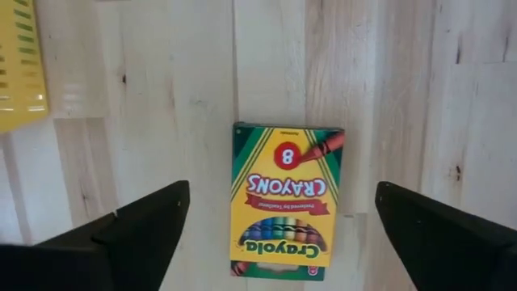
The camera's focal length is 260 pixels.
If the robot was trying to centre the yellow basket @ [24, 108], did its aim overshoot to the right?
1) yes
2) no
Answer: 1)
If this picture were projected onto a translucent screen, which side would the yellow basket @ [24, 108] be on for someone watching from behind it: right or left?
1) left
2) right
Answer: 2)
